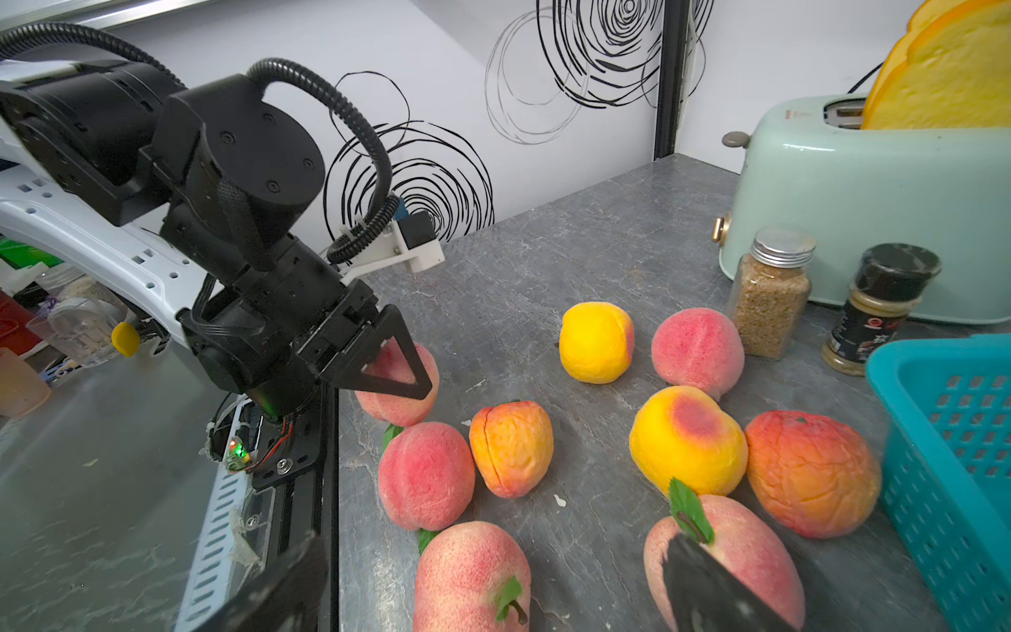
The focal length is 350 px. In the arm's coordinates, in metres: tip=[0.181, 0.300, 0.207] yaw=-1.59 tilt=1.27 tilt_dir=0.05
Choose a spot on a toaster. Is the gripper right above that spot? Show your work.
Toaster: at (865, 187)
Going straight down, the gripper lands at: (562, 628)
Error right in the image ~ 0.294 m
Error up in the image ~ 0.251 m
Image right, in the arm's axes = (cos(yaw), sin(yaw)) = (cos(-1.59), sin(-1.59)) = (-0.019, -1.000)
Image up, in the arm's axes = (-sin(yaw), cos(yaw)) = (1.000, -0.019)
Move = error right * image right + error up * image up = 0.294 * (-0.019, -1.000) + 0.251 * (1.000, -0.019) = (0.245, -0.299) m
Goal = tip + move = (0.181, 0.300) + (0.245, -0.299) = (0.426, 0.001) m
Distance to move = sqrt(0.245**2 + (-0.299)**2) = 0.387 m
Lined up (within 0.02 m)? 0.387 >= 0.02, so no
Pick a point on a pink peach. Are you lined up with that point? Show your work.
Pink peach: at (696, 341)
Going straight down, the gripper lands at: (562, 628)
Error right in the image ~ 0.139 m
Error up in the image ~ 0.167 m
Image right, in the arm's axes = (cos(yaw), sin(yaw)) = (cos(-1.59), sin(-1.59)) = (-0.019, -1.000)
Image up, in the arm's axes = (-sin(yaw), cos(yaw)) = (1.000, -0.019)
Move = error right * image right + error up * image up = 0.139 * (-0.019, -1.000) + 0.167 * (1.000, -0.019) = (0.164, -0.142) m
Goal = tip + move = (0.181, 0.300) + (0.164, -0.142) = (0.345, 0.158) m
Distance to move = sqrt(0.164**2 + (-0.142)**2) = 0.217 m
Lined up (within 0.02 m)? 0.217 >= 0.02, so no
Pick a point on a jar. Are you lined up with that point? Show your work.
Jar: at (770, 290)
Going straight down, the gripper lands at: (562, 628)
Error right in the image ~ 0.209 m
Error up in the image ~ 0.199 m
Image right, in the arm's axes = (cos(yaw), sin(yaw)) = (cos(-1.59), sin(-1.59)) = (-0.019, -1.000)
Image up, in the arm's axes = (-sin(yaw), cos(yaw)) = (1.000, -0.019)
Move = error right * image right + error up * image up = 0.209 * (-0.019, -1.000) + 0.199 * (1.000, -0.019) = (0.195, -0.213) m
Goal = tip + move = (0.181, 0.300) + (0.195, -0.213) = (0.376, 0.087) m
Distance to move = sqrt(0.195**2 + (-0.213)**2) = 0.289 m
Lined up (within 0.02 m)? 0.289 >= 0.02, so no
